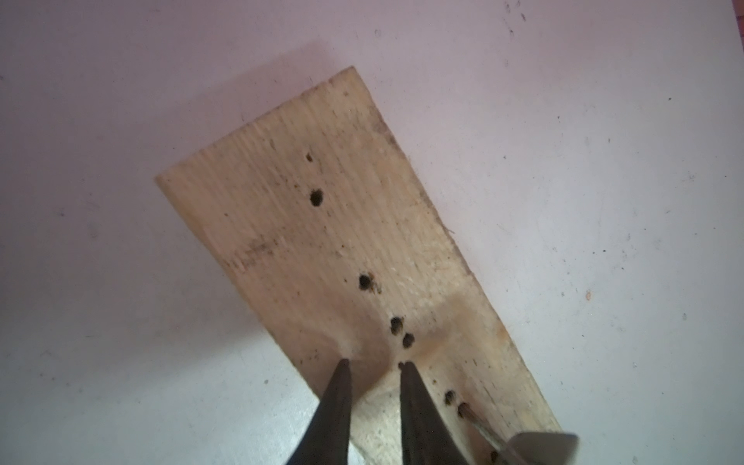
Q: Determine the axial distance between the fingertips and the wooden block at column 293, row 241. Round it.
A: 2 centimeters
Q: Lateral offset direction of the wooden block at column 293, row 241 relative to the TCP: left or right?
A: left
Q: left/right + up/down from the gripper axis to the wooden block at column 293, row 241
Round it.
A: left by 3 centimeters, up by 4 centimeters
